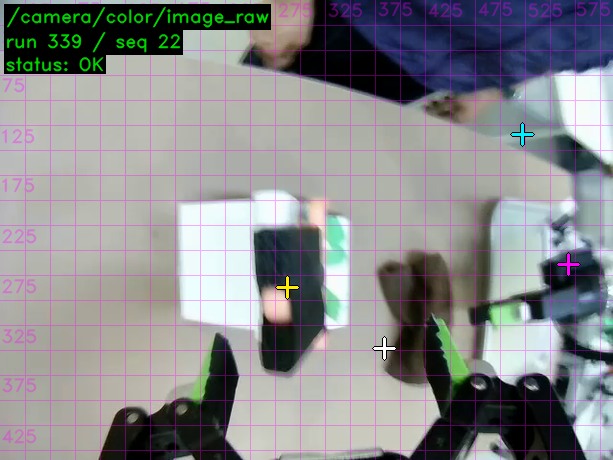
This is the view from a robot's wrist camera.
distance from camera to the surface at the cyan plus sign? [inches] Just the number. 45.1
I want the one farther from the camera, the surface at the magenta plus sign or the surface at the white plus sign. surface at the white plus sign
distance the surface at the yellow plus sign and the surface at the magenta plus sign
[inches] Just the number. 13.0
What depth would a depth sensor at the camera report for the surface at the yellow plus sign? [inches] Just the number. 7.0
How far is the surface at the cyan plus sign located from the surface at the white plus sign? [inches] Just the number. 46.6
